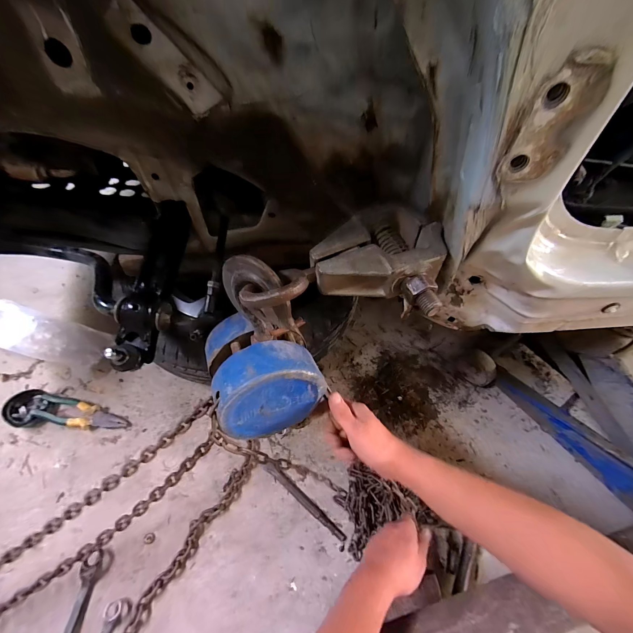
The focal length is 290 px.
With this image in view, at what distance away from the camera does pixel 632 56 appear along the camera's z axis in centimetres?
15.9

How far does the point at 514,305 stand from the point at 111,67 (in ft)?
1.842

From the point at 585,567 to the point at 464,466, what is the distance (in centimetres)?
37.2

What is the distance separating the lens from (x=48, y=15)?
0.302 m

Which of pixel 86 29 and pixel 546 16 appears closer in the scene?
pixel 546 16

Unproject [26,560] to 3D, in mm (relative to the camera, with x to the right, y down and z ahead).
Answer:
(-506, 425, 505)

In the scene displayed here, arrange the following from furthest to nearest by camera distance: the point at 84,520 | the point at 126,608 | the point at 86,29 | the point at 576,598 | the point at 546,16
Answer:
1. the point at 84,520
2. the point at 126,608
3. the point at 86,29
4. the point at 576,598
5. the point at 546,16

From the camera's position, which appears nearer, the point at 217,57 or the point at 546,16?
the point at 546,16

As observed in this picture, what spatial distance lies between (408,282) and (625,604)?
0.310 m

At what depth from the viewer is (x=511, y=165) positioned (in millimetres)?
206

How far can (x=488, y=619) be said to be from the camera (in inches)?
13.60

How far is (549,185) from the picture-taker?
21.9 centimetres

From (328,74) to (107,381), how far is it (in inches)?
30.14

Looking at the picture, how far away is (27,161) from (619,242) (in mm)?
841

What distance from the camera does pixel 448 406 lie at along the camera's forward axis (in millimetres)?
681

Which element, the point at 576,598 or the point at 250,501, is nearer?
the point at 576,598

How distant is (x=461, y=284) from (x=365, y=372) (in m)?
0.391

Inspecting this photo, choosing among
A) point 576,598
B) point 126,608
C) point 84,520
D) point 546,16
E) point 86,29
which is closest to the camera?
point 546,16

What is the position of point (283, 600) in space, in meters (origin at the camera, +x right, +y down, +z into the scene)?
(-0.055, 0.474, 0.484)

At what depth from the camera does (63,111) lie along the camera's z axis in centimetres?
36.9

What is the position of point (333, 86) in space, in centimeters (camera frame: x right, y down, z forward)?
(1.9, -25.8, 32.5)

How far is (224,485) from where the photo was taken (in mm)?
573

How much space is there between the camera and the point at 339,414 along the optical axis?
382 millimetres
